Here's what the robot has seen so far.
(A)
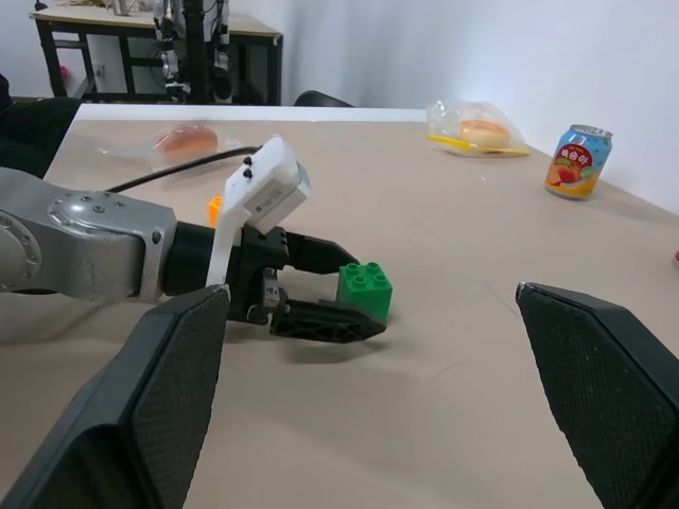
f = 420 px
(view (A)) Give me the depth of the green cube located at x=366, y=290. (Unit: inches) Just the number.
10.8
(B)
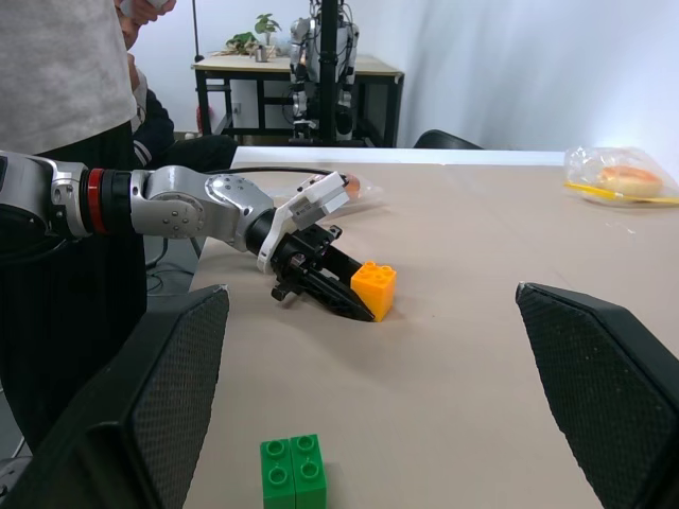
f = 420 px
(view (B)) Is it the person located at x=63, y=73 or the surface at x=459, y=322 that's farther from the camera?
person located at x=63, y=73
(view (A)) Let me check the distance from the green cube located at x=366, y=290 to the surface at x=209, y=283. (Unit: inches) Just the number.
3.9
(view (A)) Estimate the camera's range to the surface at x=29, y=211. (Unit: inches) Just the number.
8.3
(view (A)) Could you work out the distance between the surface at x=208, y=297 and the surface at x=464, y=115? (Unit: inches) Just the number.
27.8
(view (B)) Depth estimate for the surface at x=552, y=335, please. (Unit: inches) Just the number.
3.4
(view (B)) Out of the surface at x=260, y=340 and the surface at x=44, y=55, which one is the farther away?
surface at x=44, y=55
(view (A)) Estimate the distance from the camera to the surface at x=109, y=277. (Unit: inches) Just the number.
8.9
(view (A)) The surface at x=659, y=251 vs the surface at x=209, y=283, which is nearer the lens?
surface at x=209, y=283
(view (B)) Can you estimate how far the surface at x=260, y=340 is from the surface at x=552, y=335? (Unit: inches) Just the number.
10.7
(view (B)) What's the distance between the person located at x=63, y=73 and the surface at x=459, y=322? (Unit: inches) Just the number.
22.7
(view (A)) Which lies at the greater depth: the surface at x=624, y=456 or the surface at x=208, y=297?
surface at x=208, y=297
